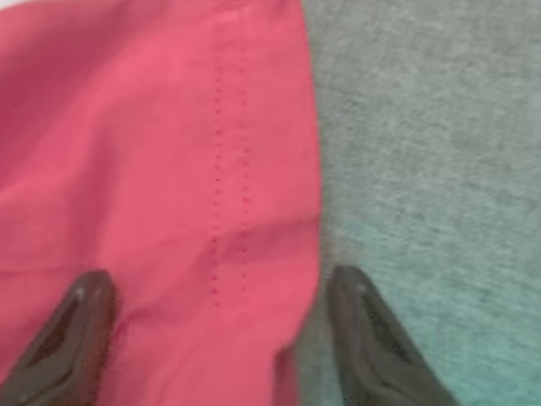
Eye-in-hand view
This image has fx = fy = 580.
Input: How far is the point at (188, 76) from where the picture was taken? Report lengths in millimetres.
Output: 111 millimetres
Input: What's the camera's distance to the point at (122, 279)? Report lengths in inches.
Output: 3.8 inches
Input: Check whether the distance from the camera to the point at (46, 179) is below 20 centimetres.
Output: yes
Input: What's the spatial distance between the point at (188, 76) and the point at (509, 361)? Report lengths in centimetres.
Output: 7.5 centimetres
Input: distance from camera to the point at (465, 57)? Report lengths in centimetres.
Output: 11.9 centimetres
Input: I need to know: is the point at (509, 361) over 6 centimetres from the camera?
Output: yes
